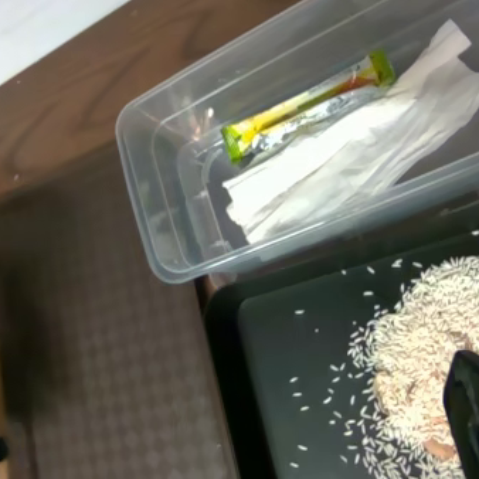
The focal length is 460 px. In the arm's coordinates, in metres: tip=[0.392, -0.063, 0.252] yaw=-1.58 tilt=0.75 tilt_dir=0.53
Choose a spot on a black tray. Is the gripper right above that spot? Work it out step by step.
Black tray: at (255, 329)
Going straight down, the gripper lands at: (371, 339)
Error right in the image ≈ -0.087 m
Error up in the image ≈ 0.005 m
Image right, in the arm's axes = (cos(yaw), sin(yaw)) = (cos(-1.58), sin(-1.58)) = (-0.009, -1.000)
Image up, in the arm's axes = (-sin(yaw), cos(yaw)) = (1.000, -0.009)
Move = error right * image right + error up * image up = -0.087 * (-0.009, -1.000) + 0.005 * (1.000, -0.009) = (0.006, 0.087) m
Target = tip + move = (0.392, -0.063) + (0.006, 0.087) = (0.398, 0.024) m
Distance to move = sqrt(0.006^2 + 0.087^2) = 0.087 m
Lined up (within 0.02 m)? 0.087 >= 0.02, so no
